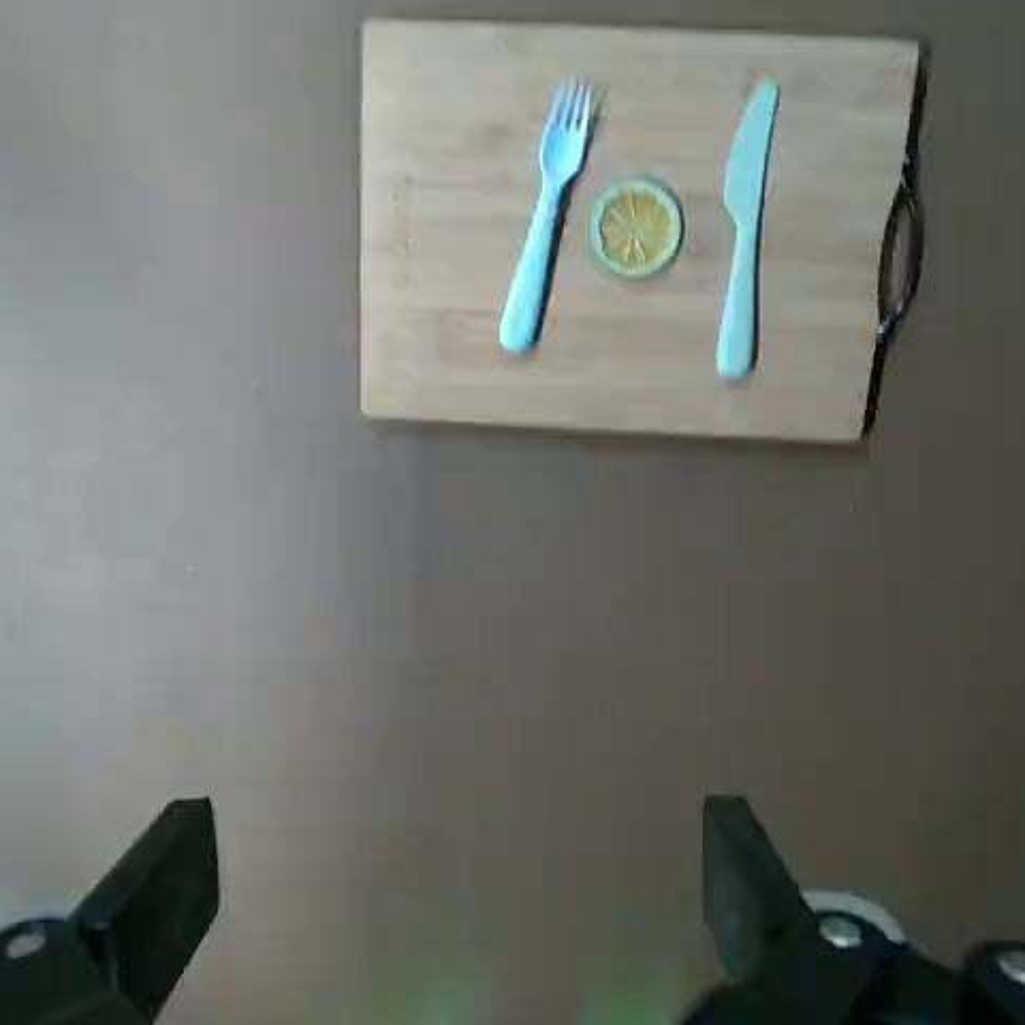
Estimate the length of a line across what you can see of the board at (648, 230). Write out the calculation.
True size ≈ 32.5 cm
Edges: (361, 217), (880, 241)
Apparent size = √((880 - 361)² + (241 - 217)²) = 520 px
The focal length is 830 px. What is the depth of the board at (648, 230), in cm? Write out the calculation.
Distance = focal length · true size / apparent size = 830 · 32.5 / 520 = 51.9 cm
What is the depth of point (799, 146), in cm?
49.9
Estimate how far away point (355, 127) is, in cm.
51.9
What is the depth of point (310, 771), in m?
0.637
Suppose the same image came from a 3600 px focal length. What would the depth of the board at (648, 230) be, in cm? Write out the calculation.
Distance = focal length · true size / apparent size = 3600 · 32.5 / 520 = 225.0 cm
